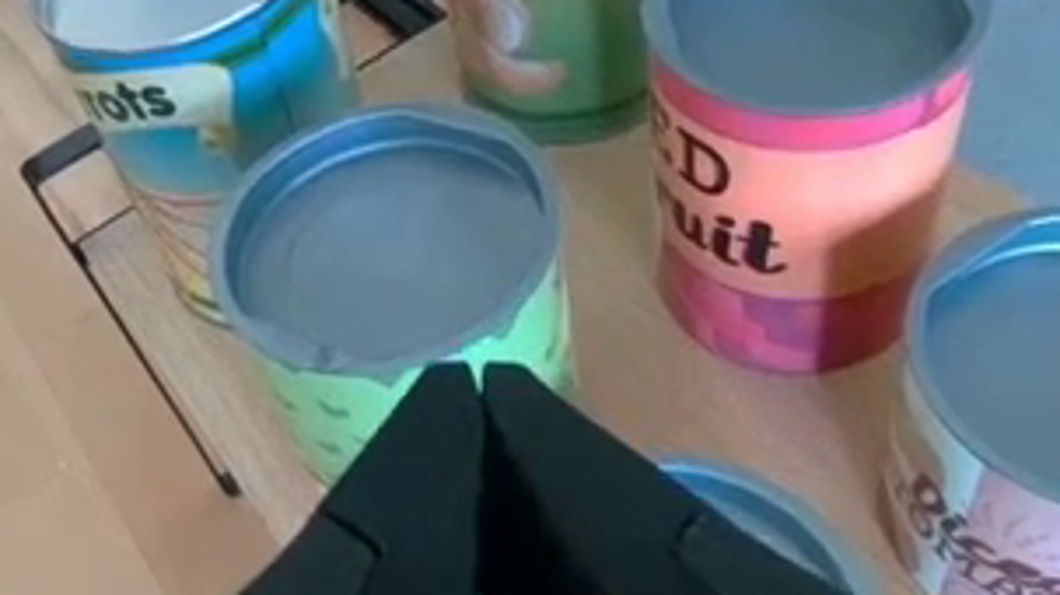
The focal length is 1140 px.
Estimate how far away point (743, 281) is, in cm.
24.6
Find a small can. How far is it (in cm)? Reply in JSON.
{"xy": [187, 1], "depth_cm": 24.5}
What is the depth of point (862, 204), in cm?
22.2
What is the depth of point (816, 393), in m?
0.260
